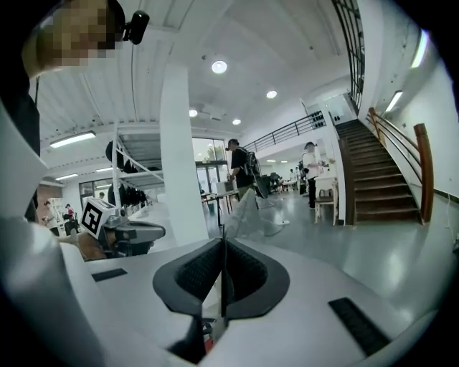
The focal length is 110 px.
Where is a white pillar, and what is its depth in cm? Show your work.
Position in the image: (177, 157)
Opposite edges: (161, 156), (193, 152)
Size in pixels = sqrt((193 - 161)^2 + (156 - 152)^2) = 32 px
True size ≈ 25.4 cm
Depth = focal length * true size / size in pixels = 110 * 25.4 / 32 = 87.3 cm
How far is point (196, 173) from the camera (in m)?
0.860
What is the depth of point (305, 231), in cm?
136.7
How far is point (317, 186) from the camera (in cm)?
169.0
